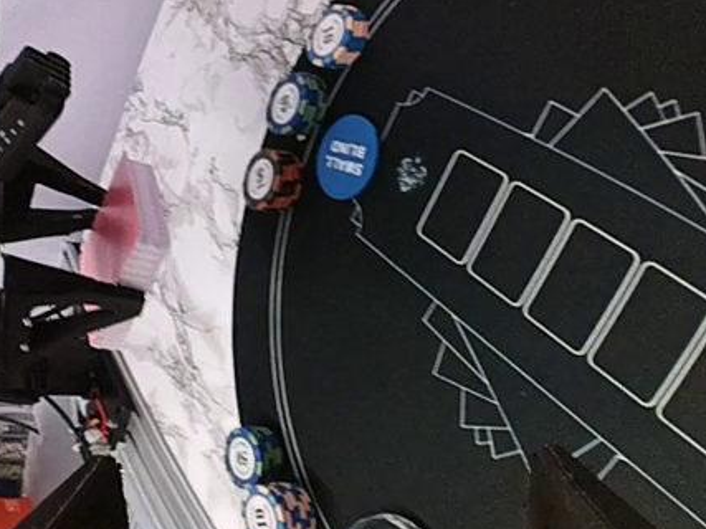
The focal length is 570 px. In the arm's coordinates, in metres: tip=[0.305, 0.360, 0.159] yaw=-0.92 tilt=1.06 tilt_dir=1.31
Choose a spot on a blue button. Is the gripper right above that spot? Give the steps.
Blue button: pixel (348, 156)
Where the gripper would land: (611, 411)
Offset right in the picture ≈ -0.132 m
Offset up in the picture ≈ 0.141 m
Picture right, in the arm's axes = (cos(yaw), sin(yaw)) = (cos(-0.92), sin(-0.92)) = (0.606, -0.796)
Picture up, in the arm's axes = (-sin(yaw), cos(yaw)) = (0.796, 0.606)
Move = offset right · picture right + offset up · picture up = -0.132 · (0.606, -0.796) + 0.141 · (0.796, 0.606) = (0.032, 0.191) m
Target = tip + move = (0.305, 0.360) + (0.032, 0.191) = (0.337, 0.551) m
Length of the move = √(0.032² + 0.191²) = 0.194 m
Lined up (within 0.02 m)? 0.194 ≥ 0.02, so no
